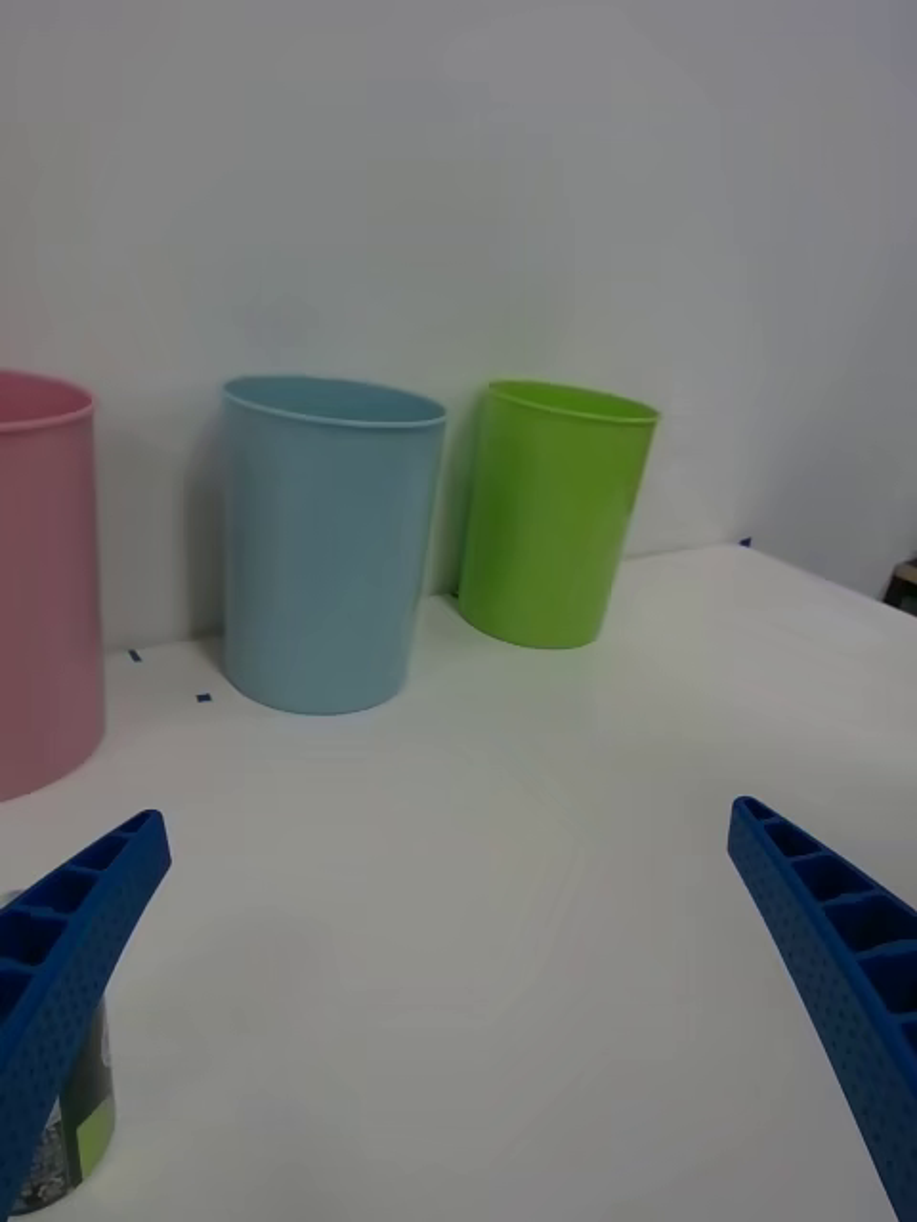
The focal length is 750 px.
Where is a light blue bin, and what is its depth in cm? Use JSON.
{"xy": [325, 516], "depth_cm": 49.6}
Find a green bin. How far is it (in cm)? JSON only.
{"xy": [553, 499], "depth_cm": 65.0}
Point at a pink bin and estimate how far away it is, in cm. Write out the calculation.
Location: (52, 707)
Edge pixels: (51, 380), (51, 781)
Size in the image = 781 - 380 = 401 px
Physical size ≈ 24.8 cm
Distance from the camera = focal length × physical size / size in the image = 750 × 24.8 / 401 = 46.4 cm
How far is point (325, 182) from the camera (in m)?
0.56
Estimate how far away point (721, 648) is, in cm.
76.2
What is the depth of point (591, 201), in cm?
69.5
